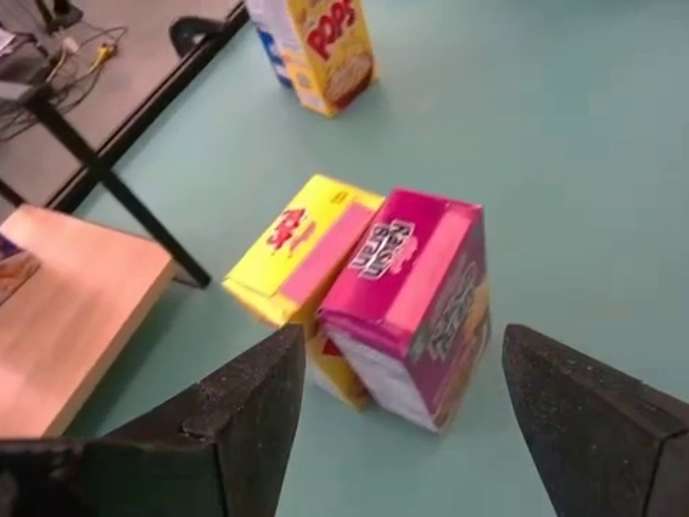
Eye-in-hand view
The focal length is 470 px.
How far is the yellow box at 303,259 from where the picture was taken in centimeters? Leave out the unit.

20.0

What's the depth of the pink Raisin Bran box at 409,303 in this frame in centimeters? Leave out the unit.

17.3

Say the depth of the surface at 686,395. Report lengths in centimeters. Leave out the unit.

23.6

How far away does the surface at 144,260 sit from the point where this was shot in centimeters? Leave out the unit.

34.2

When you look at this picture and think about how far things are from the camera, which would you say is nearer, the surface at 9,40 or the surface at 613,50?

surface at 613,50

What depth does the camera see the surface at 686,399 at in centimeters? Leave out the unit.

23.5

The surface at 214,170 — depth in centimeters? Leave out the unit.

45.5

